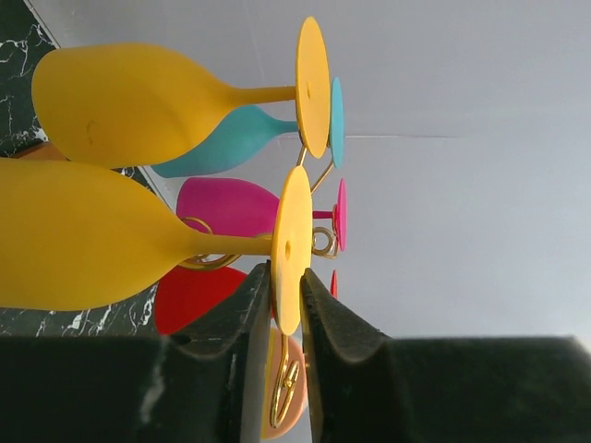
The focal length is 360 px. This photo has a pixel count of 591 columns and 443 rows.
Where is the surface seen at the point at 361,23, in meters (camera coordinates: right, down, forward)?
(0.082, -0.226, 0.405)

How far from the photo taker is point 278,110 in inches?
20.32

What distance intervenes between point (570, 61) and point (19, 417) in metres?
0.55

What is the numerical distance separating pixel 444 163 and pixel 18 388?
0.60 meters

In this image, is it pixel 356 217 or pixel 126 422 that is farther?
pixel 356 217

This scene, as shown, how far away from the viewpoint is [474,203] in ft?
2.03

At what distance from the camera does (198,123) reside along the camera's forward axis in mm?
224

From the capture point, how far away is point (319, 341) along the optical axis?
0.236ft

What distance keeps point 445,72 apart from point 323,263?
0.51 metres

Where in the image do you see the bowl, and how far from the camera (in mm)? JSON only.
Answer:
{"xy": [84, 235], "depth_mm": 156}

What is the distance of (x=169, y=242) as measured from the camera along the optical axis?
0.552 ft

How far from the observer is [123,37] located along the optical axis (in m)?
0.44

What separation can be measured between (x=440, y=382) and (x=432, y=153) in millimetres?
566

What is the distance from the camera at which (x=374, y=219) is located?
0.69 meters

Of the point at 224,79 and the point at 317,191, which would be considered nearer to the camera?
the point at 224,79

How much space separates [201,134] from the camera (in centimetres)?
23.2

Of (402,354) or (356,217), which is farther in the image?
(356,217)

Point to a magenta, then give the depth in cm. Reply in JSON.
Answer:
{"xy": [226, 206], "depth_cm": 36.0}

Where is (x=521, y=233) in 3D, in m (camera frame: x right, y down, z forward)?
(0.430, 0.017, 0.661)
